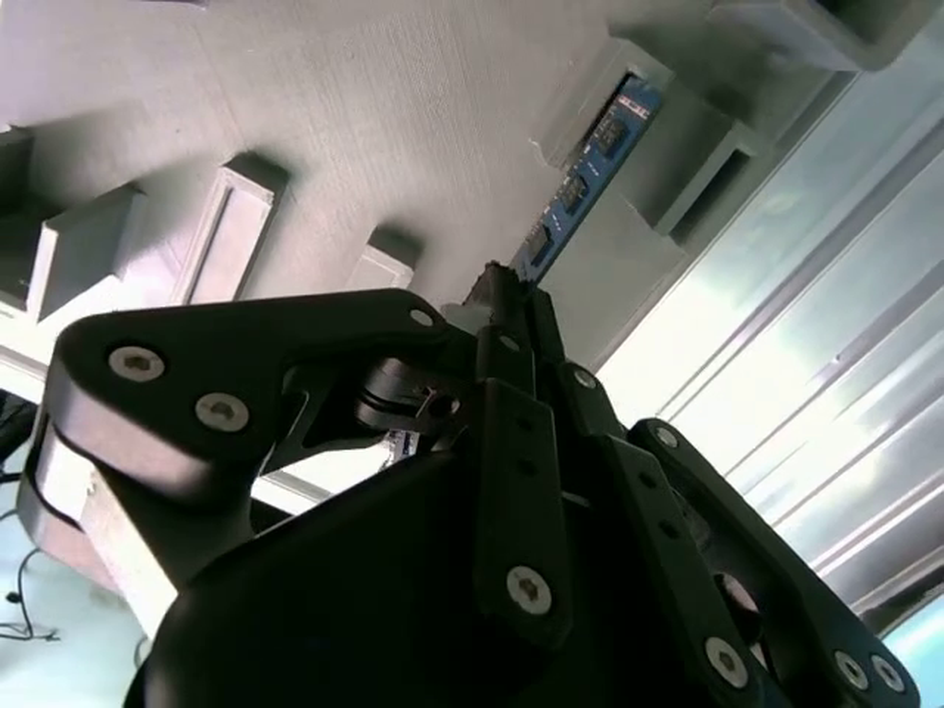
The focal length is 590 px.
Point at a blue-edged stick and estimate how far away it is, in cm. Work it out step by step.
Pixel: (590, 164)
Opposite edges: (526, 277), (647, 83)
Size in pixels = sqrt((647 - 526)^2 + (277 - 83)^2) = 229 px
True size: about 5.7 cm
Distance = focal length * true size / size in pixels = 590 * 5.7 / 229 = 14.7 cm
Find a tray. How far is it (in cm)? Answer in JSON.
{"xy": [295, 117], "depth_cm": 17.2}
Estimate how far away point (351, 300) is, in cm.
11.2
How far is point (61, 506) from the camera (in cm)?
7.9
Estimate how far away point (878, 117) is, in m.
0.173
